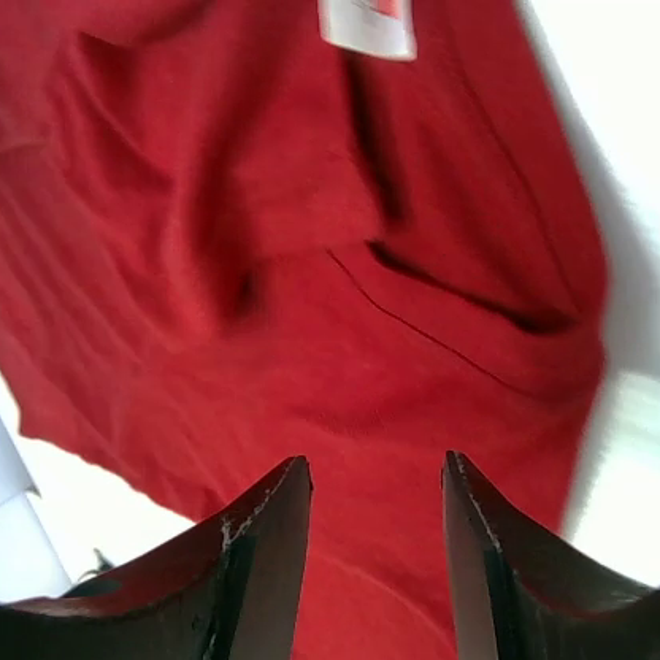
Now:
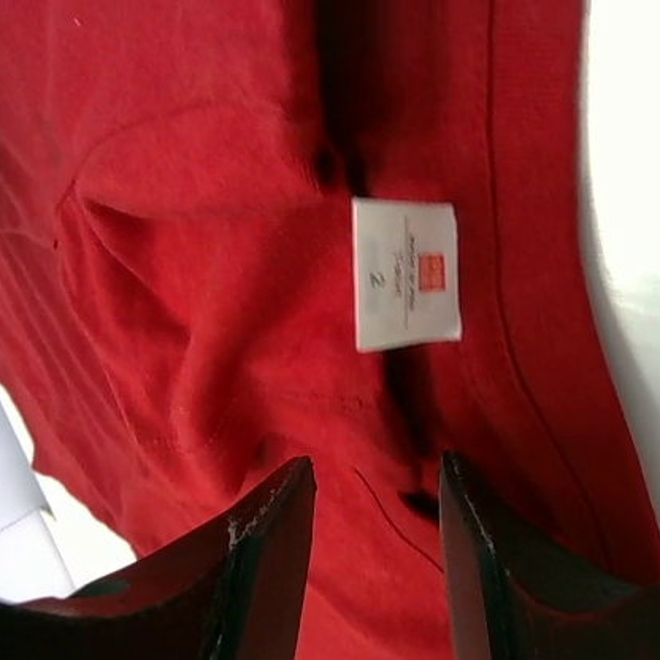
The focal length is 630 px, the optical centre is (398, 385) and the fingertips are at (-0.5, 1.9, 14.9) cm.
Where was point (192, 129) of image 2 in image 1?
out of view
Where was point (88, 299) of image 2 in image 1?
[79, 171]
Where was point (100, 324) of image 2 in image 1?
[92, 192]
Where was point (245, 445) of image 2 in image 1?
[233, 271]
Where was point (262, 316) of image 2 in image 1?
[244, 106]
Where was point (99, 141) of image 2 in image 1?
out of view
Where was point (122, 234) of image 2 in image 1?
[110, 86]
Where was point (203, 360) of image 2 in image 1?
[190, 183]
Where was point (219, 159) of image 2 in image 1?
out of view
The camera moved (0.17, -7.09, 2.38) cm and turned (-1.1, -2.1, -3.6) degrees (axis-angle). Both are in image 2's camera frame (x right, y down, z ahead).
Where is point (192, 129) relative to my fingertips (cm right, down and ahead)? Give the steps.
In image 1: out of view, so can't triangulate
Estimated depth ≈ 13.8 cm
Right of the camera = (x − centre x) × depth / focal length = (192 − 398) × 13.8 / 630 = -4.5 cm
Down from the camera = (y − centre y) × depth / focal length = (129 − 385) × 13.8 / 630 = -5.6 cm
From the fingertips = (right, down, depth) − fingertips = (-4.5, -5.6, 13.8) − (-0.5, 1.9, 14.9) = (-4.0, -7.5, -1.1) cm
If I closed now, would that point be between the fingertips? no
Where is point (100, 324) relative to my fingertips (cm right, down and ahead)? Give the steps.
In image 1: (92, 192)
Lens distortion: small
Without the rotation = (92, 192) rotated by (1.1, 2.1, 3.6) degrees = (131, 164)
Disparity in y = 164 − 324 = -160 px
Pixels from centre = 164 − 385 = -221 px
Depth = (focal length × move down − pixels from centre × move ahead) / disparity = (630 × (-7.09) − (-221) × 2.38) / (-160) = (-4466.7 − (-525.98)) / (-160) = -3940.72 / (-160) = 24.6 cm
Right of the camera = (x − centre x) × depth / focal length = (100 − 398) × 24.6 / 630 = -11.6 cm
Down from the camera = (y − centre y) × depth / focal length = (324 − 385) × 24.6 / 630 = -2.4 cm
From the fingertips = (right, down, depth) − fingertips = (-11.6, -2.4, 24.6) − (-0.5, 1.9, 14.9) = (-11.1, -4.3, 9.7) cm
If I closed now, would that point be between the fingertips? no
